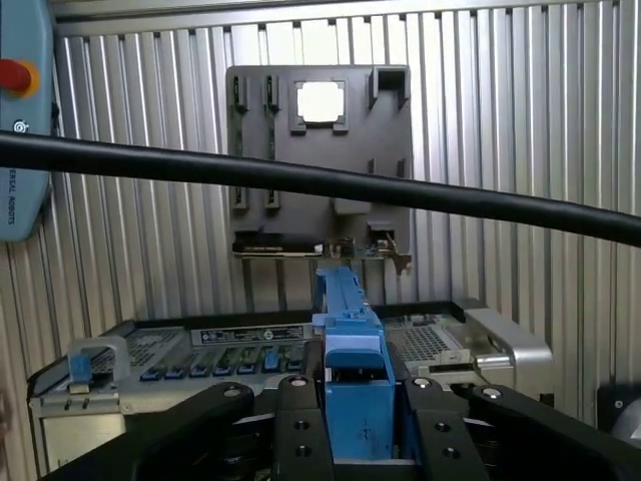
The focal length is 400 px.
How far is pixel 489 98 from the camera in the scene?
1.470 ft

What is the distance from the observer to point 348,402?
0.114 metres

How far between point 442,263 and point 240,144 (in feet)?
0.886

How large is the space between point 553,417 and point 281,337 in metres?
0.384

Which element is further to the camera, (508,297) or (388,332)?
(508,297)

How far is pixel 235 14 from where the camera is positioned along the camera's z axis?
1.434 ft

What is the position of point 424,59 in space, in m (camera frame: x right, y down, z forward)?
(0.118, -0.210, 0.444)

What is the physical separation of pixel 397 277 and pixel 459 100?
216 millimetres

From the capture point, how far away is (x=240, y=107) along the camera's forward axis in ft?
1.406

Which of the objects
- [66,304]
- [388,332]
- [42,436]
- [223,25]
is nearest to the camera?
[42,436]

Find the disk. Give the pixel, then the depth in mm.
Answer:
[351,340], 125 mm

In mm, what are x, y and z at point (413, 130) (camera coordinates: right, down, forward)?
(107, -131, 451)

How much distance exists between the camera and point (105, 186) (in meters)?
0.457

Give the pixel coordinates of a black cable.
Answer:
(322, 186)

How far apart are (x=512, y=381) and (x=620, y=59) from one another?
398 millimetres

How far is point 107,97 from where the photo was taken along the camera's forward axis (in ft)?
1.462

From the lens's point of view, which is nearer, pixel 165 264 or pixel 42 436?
pixel 42 436

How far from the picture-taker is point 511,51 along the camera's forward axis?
44.7 centimetres

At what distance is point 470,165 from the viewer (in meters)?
0.455
